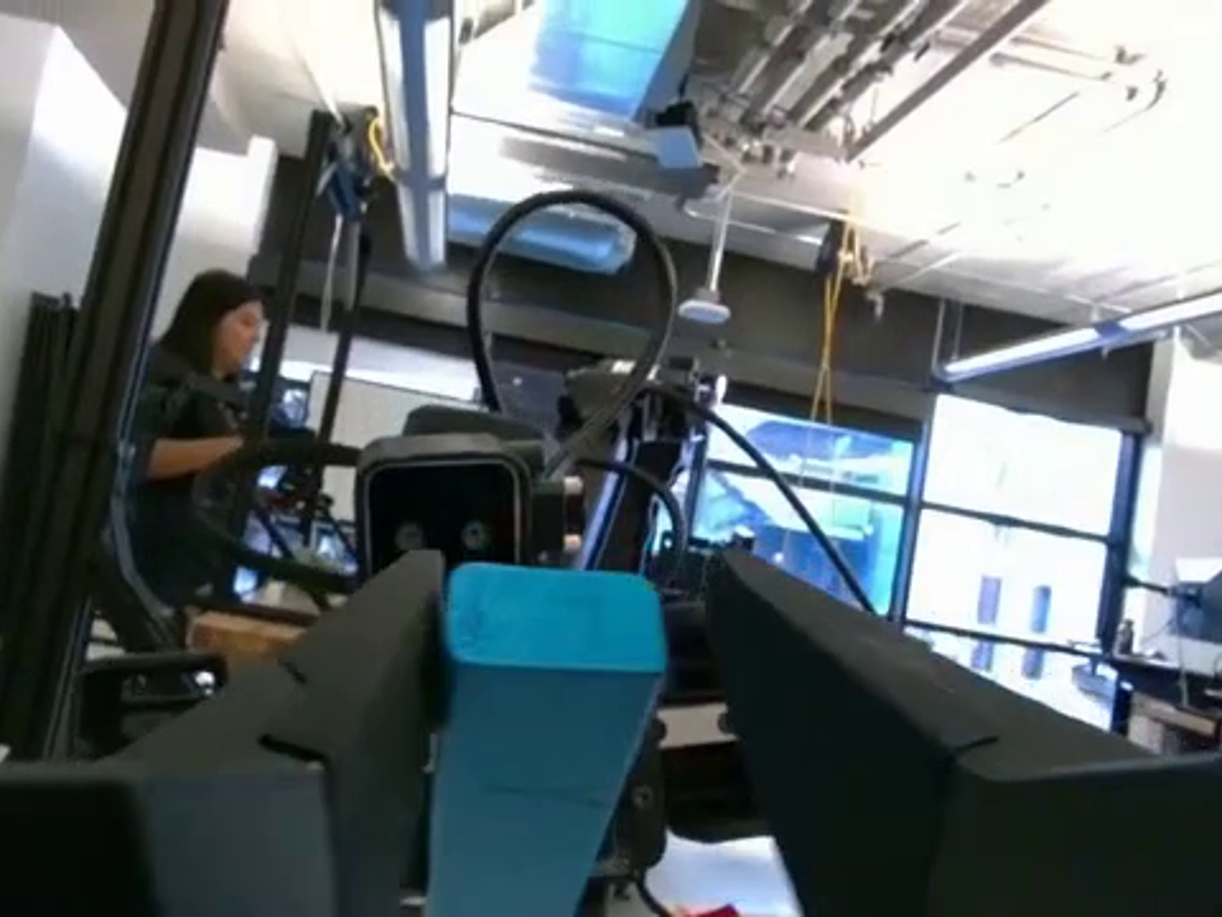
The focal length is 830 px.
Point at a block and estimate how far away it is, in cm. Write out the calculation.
Pixel: (548, 673)
Edge pixels: (439, 738), (637, 752)
Span in the image = sqrt((637 - 439)^2 + (752 - 738)^2) = 198 px
True span ≈ 2.3 cm
Depth = focal length * true span / span in the image = 830 * 2.3 / 198 = 9.6 cm
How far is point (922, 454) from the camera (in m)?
4.472
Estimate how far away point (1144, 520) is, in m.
4.301
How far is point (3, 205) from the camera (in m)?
3.107
